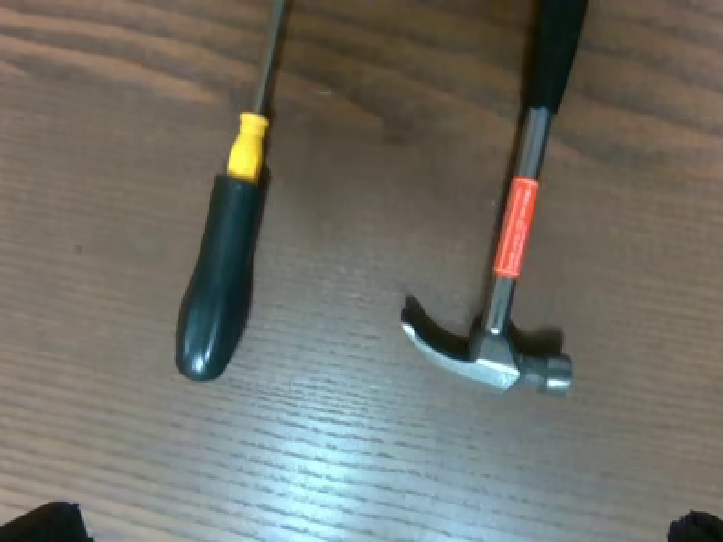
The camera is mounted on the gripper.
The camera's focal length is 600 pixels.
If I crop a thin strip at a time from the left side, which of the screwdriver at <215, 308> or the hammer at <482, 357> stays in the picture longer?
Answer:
The hammer
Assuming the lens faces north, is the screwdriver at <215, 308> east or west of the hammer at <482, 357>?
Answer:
West
